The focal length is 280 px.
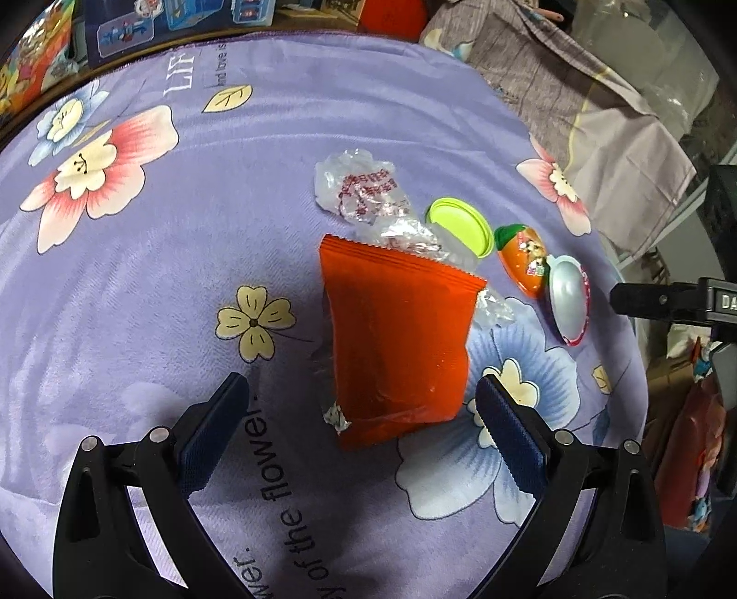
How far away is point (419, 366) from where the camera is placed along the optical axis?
0.101 meters

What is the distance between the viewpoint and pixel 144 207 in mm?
143

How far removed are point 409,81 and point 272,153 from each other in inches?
9.85

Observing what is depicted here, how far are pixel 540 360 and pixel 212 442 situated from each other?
0.670 feet

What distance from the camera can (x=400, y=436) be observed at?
0.129 m

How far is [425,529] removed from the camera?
108 millimetres

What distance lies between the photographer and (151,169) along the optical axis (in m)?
0.157

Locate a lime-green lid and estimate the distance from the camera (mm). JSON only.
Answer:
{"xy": [460, 226], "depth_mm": 203}

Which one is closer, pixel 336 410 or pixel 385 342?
pixel 385 342

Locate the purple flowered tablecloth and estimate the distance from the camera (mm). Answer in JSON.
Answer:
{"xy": [194, 258], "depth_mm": 139}

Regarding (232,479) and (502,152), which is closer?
(232,479)

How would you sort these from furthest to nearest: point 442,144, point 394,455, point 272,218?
point 442,144
point 272,218
point 394,455

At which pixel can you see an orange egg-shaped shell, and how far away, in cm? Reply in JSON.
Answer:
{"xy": [524, 265], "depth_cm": 19.2}

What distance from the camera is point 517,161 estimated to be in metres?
0.284

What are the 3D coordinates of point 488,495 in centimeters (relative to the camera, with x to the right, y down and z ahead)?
(7.4, 11.4, 12.4)

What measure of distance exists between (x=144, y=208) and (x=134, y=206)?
11 millimetres

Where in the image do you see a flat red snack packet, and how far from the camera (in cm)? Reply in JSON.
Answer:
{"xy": [395, 341], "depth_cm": 10.2}

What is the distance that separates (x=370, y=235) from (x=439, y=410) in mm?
97

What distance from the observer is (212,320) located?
5.06 inches

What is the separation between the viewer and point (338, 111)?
0.228 m

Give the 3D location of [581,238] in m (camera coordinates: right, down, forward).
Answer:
(0.273, -0.075, 0.266)

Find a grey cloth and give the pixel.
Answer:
[589,92]
